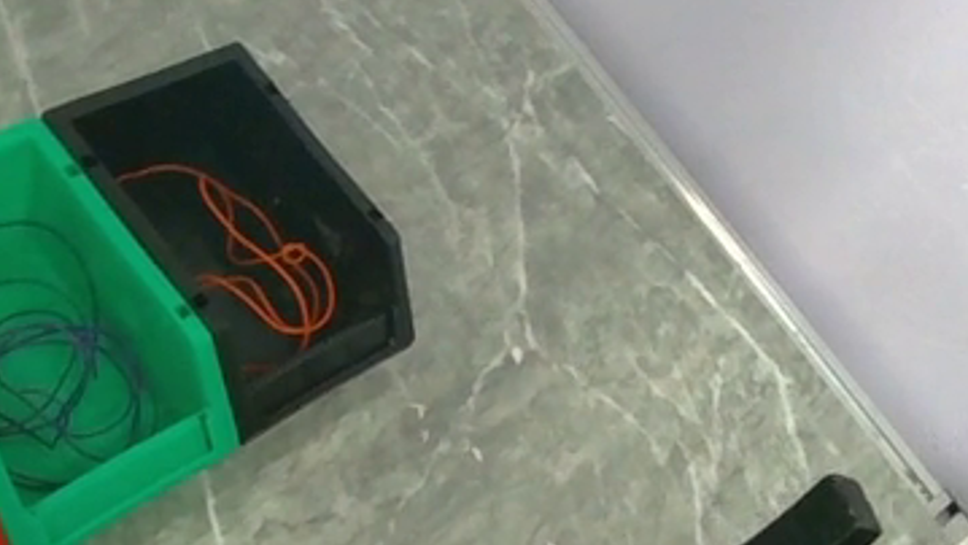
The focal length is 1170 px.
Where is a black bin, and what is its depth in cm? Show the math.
Position in the image: (192, 120)
Edge pixels: (156, 73), (345, 378)
Span in the image = √((345 - 156)² + (378 - 73)²) = 359 px
Physical span ≈ 18.3 cm
Distance from the camera = focal length × physical span / span in the image = 1170 × 18.3 / 359 = 59.6 cm
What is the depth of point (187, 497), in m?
0.59
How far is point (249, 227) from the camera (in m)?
0.67
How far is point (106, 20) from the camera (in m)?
0.70
